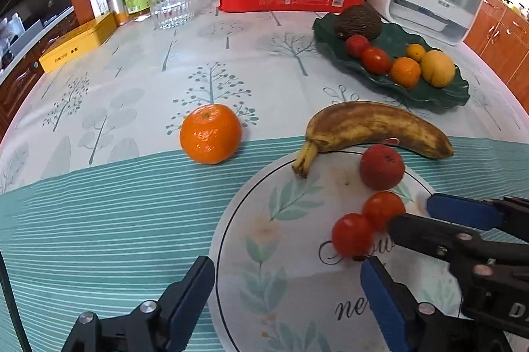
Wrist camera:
- gripper opening for the tangerine at (210, 133): 1.8 inches.
